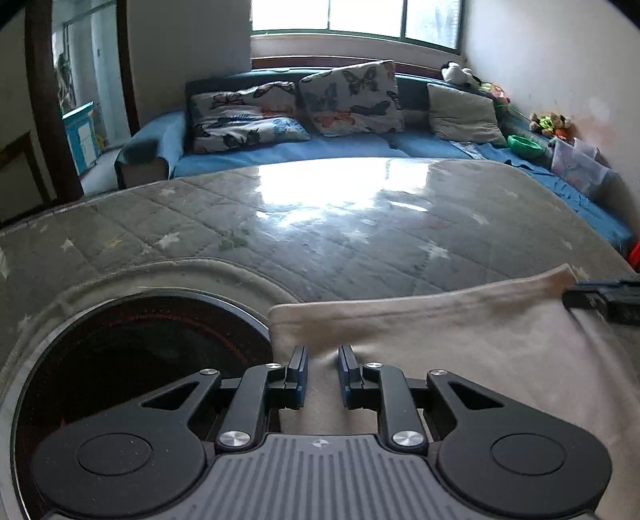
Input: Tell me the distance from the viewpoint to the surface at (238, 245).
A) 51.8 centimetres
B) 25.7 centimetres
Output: B
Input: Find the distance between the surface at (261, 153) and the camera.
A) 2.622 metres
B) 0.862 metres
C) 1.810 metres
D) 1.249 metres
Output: D
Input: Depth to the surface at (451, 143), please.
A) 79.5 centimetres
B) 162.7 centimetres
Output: B
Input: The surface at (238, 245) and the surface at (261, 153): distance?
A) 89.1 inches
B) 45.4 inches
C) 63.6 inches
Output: B
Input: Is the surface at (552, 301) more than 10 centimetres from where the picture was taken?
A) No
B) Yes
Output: B
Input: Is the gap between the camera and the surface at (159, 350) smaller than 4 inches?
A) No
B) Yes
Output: A
